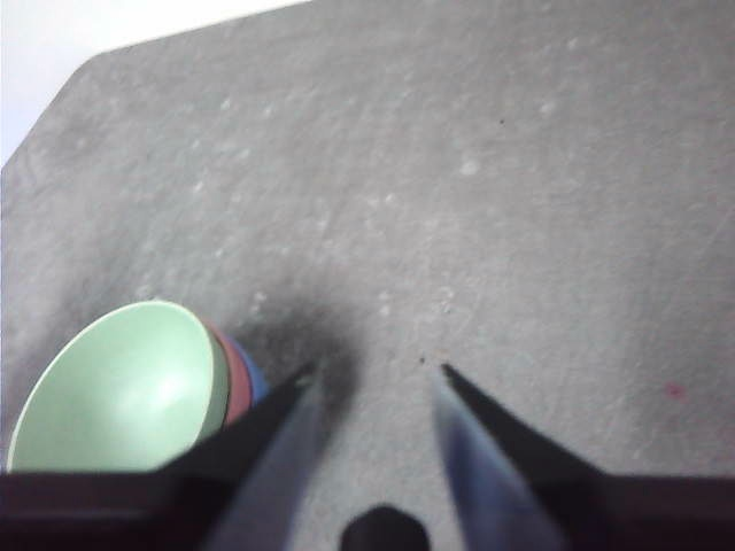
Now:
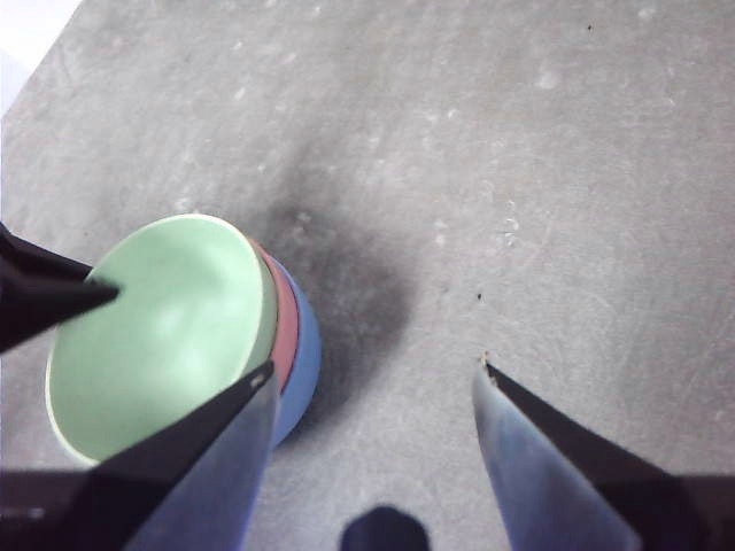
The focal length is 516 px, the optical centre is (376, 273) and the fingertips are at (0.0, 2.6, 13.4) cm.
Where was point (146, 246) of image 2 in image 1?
[105, 334]
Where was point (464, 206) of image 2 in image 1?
[405, 278]
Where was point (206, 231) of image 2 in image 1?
[160, 315]
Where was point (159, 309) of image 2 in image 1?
[120, 394]
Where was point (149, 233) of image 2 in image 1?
[109, 322]
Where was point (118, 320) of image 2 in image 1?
[81, 407]
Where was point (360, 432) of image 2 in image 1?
[317, 499]
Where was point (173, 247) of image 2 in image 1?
[131, 333]
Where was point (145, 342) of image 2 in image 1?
[108, 426]
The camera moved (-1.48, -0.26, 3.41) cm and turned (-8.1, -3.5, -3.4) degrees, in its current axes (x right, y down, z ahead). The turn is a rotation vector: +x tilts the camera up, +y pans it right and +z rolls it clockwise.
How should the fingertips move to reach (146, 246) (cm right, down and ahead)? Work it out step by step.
Same point in image 1: (105, 334)
Lens distortion: small
With the camera's turn undone = (105, 334) rotated by (8.1, 3.5, 3.4) degrees = (144, 245)
Parallax in x = 144 − 146 = -2 px, too small to triangulate
Estimated depth ≈ 31.9 cm
Right of the camera = (x − centre x) × depth / focal length = (146 − 376) × 31.9 / 516 = -14.2 cm
Down from the camera = (y − centre y) × depth / focal length = (246 − 273) × 31.9 / 516 = -1.7 cm
Offset = (right, down, depth) − fingertips = (-14.2, -1.7, 31.9) − (0.0, 2.6, 13.4) = (-14.2, -4.3, 18.5) cm
Would closing now pinch that exact spot? no
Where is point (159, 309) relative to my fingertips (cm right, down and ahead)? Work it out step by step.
Same point in image 1: (120, 394)
Lens distortion: small
With the camera's turn undone = (120, 394) rotated by (8.1, 3.5, 3.4) degrees = (159, 303)
Parallax in y = 303 − 309 = -6 px, too small to triangulate
Estimated depth ≈ 33.9 cm
Right of the camera = (x − centre x) × depth / focal length = (159 − 376) × 33.9 / 516 = -14.3 cm
Down from the camera = (y − centre y) × depth / focal length = (309 − 273) × 33.9 / 516 = 2.4 cm
Offset = (right, down, depth) − fingertips = (-14.3, 2.4, 33.9) − (0.0, 2.6, 13.4) = (-14.3, -0.2, 20.5) cm
Would closing now pinch that exact spot? no
